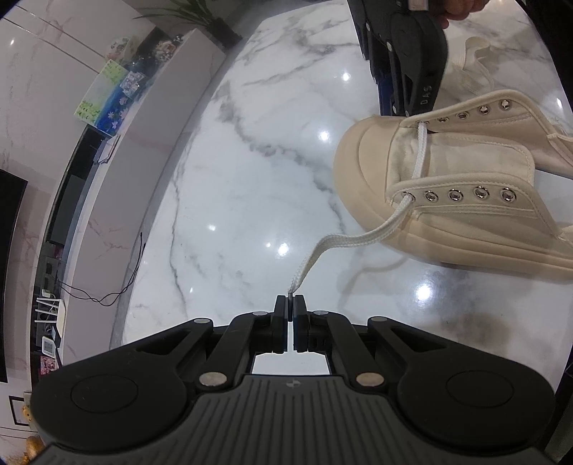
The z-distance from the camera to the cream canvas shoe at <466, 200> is 122 mm.
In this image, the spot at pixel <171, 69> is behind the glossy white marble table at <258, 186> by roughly 795 mm.
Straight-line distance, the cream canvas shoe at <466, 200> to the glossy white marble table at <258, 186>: 231 mm.
